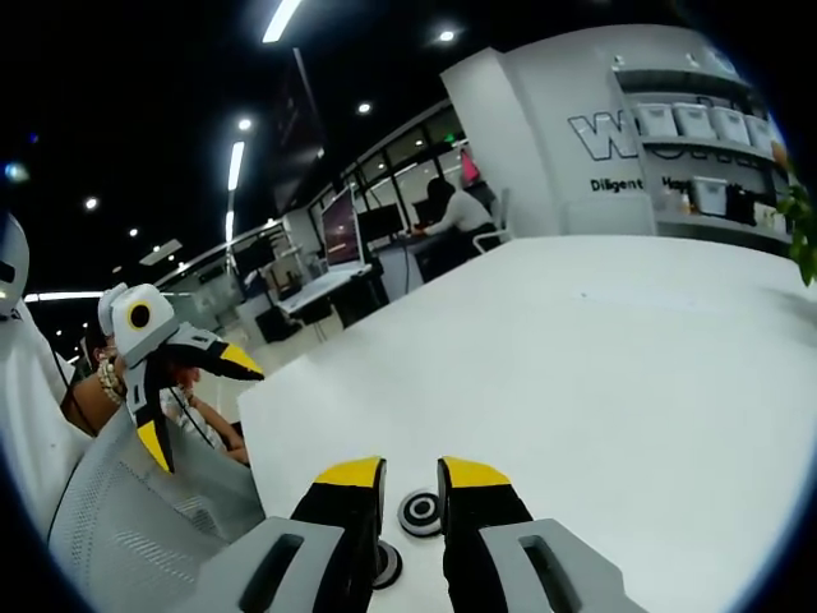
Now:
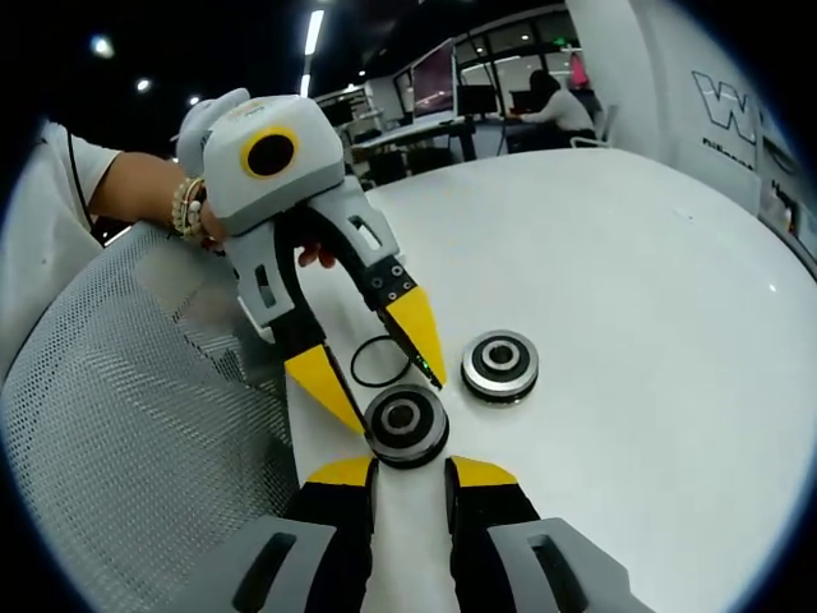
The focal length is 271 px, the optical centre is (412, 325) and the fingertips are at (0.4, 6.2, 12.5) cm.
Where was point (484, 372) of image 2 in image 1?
[413, 521]
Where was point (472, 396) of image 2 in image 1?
[410, 535]
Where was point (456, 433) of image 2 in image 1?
[407, 560]
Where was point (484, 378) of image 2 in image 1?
[414, 525]
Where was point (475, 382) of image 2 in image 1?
[409, 527]
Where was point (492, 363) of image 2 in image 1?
[417, 515]
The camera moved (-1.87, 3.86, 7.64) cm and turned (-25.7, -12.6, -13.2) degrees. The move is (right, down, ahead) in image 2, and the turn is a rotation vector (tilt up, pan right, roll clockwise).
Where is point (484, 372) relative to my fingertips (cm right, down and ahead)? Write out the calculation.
In image 1: (413, 521)
Lens distortion: too large to triangulate
Depth ≈ 13.5 cm
Right of the camera = (x - centre x) × depth / focal length = (484 - 412) × 13.5 / 271 = 3.6 cm
Down from the camera = (y - centre y) × depth / focal length = (372 - 325) × 13.5 / 271 = 2.3 cm
Offset = (right, down, depth) - fingertips = (3.6, 2.3, 13.5) - (0.4, 6.2, 12.5) = (3.2, -3.9, 1.0) cm
Would closing now pinch that exact spot? no
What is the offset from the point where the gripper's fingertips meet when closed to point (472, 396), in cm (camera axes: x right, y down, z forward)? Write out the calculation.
In image 1: (410, 535)
Lens distortion: too large to triangulate
Depth ≈ 14.6 cm
Right of the camera ≈ 3.4 cm
Down from the camera ≈ 4.0 cm
Offset = (right, down, depth) - fingertips = (3.4, 4.0, 14.6) - (0.4, 6.2, 12.5) = (3.0, -2.2, 2.1) cm
Would closing now pinch that exact spot? no
